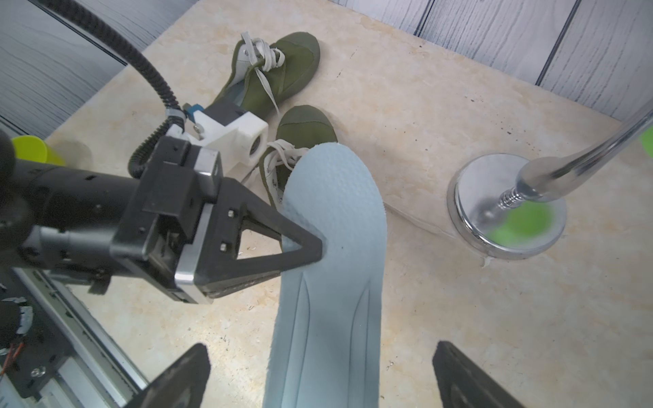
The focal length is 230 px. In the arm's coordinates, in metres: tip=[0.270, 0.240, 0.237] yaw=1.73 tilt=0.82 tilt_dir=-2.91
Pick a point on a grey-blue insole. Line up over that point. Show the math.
Grey-blue insole: pixel (323, 367)
Spot straight below the gripper: (330, 332)
Offset right in the image: about -0.005 m
Offset up in the image: about -0.017 m
Image right, in the arm's axes = (cos(yaw), sin(yaw)) = (cos(1.73), sin(1.73)) = (-0.159, 0.987)
Image up, in the arm's axes = (-sin(yaw), cos(yaw)) = (-0.987, -0.159)
Move = offset right * image right + offset up * image up = -0.005 * (-0.159, 0.987) + (-0.017) * (-0.987, -0.159) = (0.018, -0.002) m
New position = tip + move = (0.270, 0.240) + (0.018, -0.002) = (0.288, 0.238) m
Distance to move = sqrt(0.018^2 + (-0.002)^2) = 0.018 m
Lined up before the move (within 0.02 m)? 0.018 < 0.02, so yes
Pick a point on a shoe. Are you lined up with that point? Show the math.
Shoe: pixel (304, 129)
Spot straight below the gripper: (330, 332)
Offset right in the image: about -0.047 m
Offset up in the image: about 0.252 m
Image right, in the arm's axes = (cos(yaw), sin(yaw)) = (cos(1.73), sin(1.73)) = (-0.159, 0.987)
Image up, in the arm's axes = (-sin(yaw), cos(yaw)) = (-0.987, -0.159)
Move = offset right * image right + offset up * image up = -0.047 * (-0.159, 0.987) + 0.252 * (-0.987, -0.159) = (-0.241, -0.086) m
New position = tip + move = (0.270, 0.240) + (-0.241, -0.086) = (0.029, 0.154) m
Distance to move = sqrt((-0.241)^2 + (-0.086)^2) = 0.256 m
Lined up (within 0.02 m)? 0.256 >= 0.02, so no
